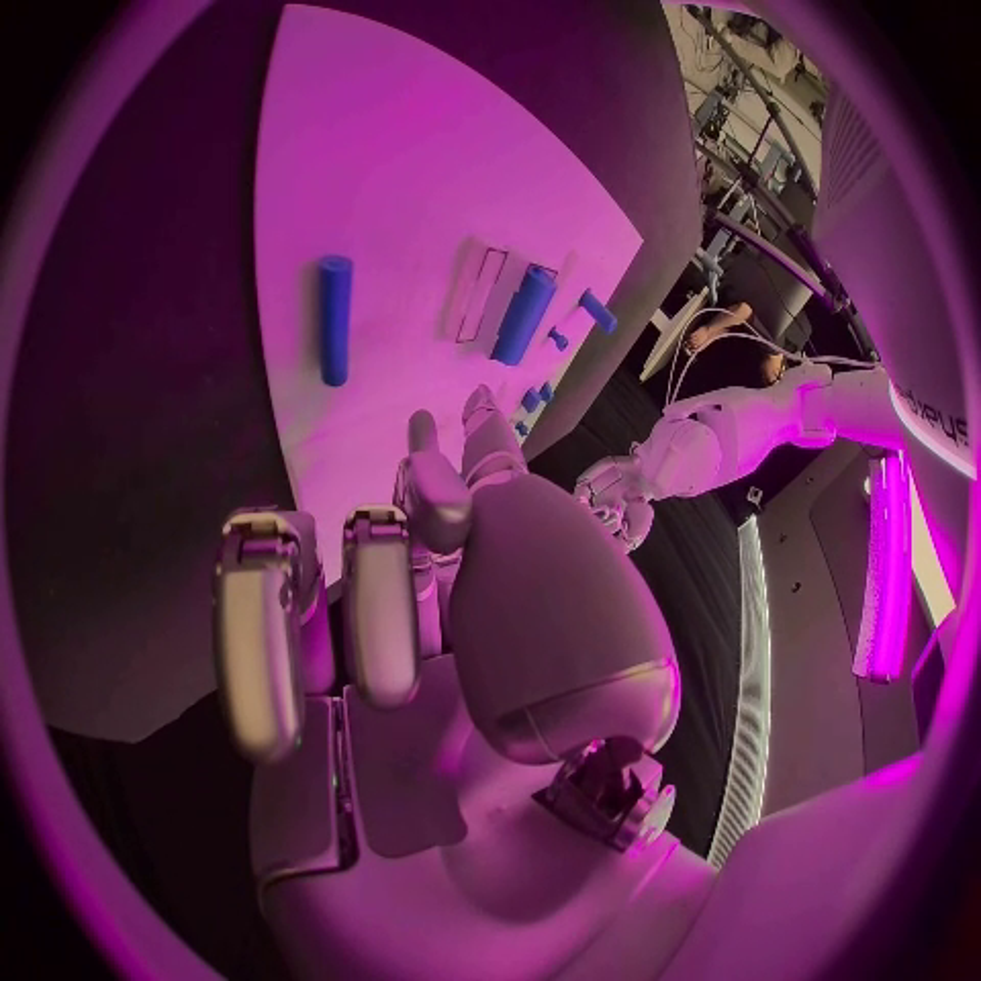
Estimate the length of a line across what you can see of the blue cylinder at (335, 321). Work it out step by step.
Physical size: about 5.0 cm
Opposite edges: (335, 256), (335, 385)
Size in pixels = 385 - 256 = 129 px
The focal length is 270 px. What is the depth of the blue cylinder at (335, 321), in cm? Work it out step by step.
Depth = focal length * physical size / size in pixels = 270 * 5.0 / 129 = 10.5 cm
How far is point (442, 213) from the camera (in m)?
0.11
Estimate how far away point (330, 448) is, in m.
0.17
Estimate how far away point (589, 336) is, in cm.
37.6
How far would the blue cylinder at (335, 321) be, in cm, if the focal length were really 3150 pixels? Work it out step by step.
Depth = focal length * physical size / size in pixels = 3150 * 5.0 / 129 = 122.1 cm
